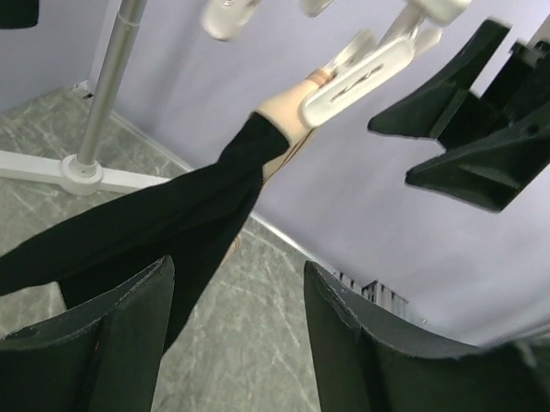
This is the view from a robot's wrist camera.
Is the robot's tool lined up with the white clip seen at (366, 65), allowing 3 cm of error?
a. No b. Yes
a.

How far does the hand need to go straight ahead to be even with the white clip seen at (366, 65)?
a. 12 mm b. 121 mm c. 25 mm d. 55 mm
b.

